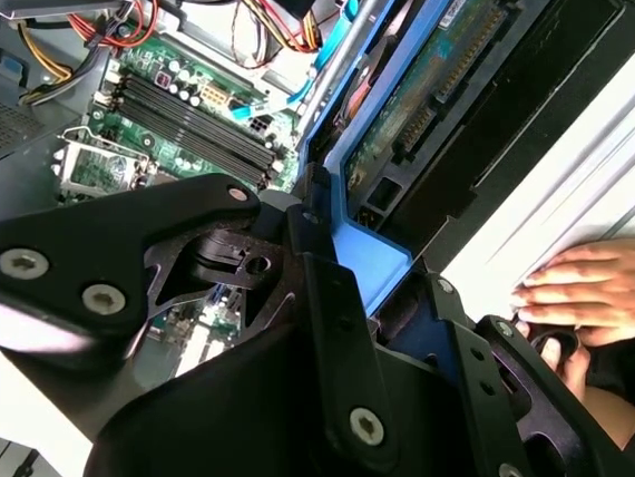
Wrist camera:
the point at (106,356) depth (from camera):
2.6 inches
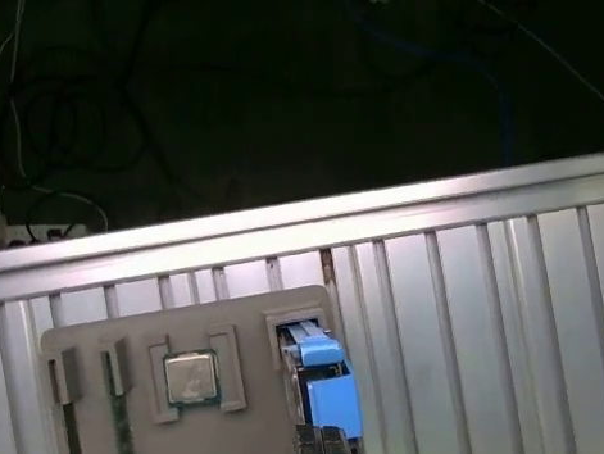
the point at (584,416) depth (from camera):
14.9 inches
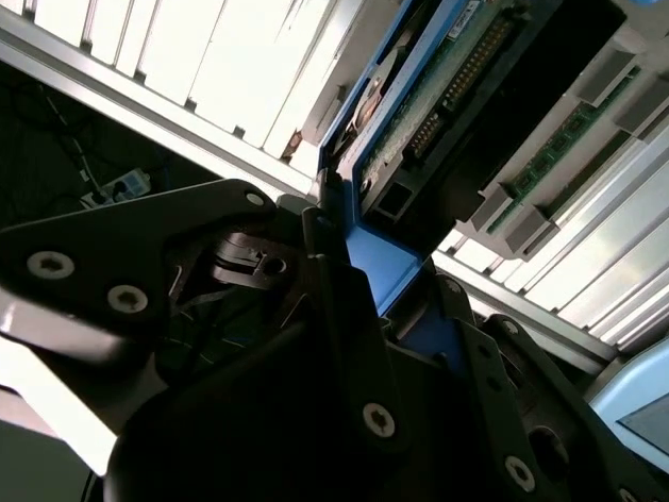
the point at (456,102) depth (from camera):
4.3 inches
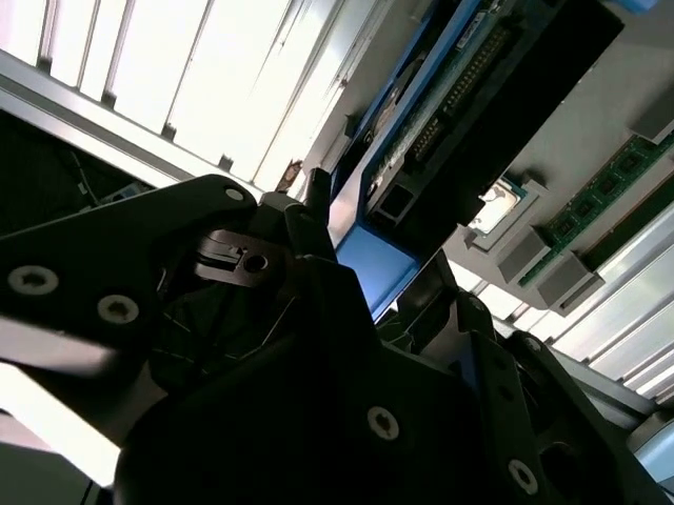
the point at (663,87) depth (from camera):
8.7 inches
